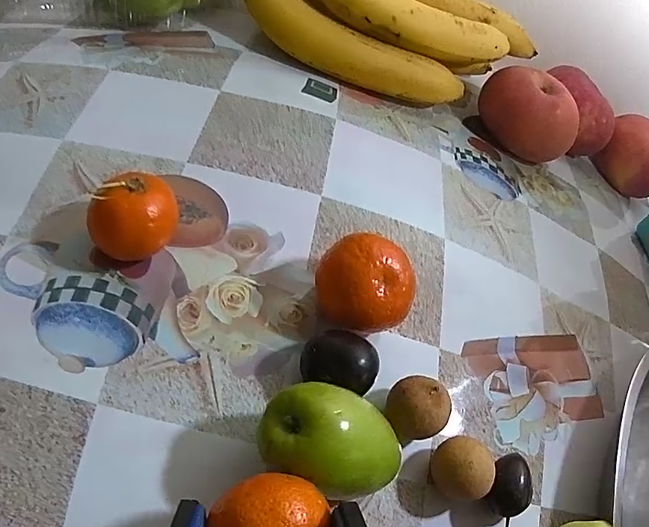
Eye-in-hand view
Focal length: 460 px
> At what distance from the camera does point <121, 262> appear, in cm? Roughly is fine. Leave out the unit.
18
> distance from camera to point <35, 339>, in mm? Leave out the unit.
150
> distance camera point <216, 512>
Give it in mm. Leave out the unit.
102
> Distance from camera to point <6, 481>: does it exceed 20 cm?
no
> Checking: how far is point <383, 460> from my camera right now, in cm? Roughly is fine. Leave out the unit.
13
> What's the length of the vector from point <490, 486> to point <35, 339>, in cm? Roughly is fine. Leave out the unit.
19
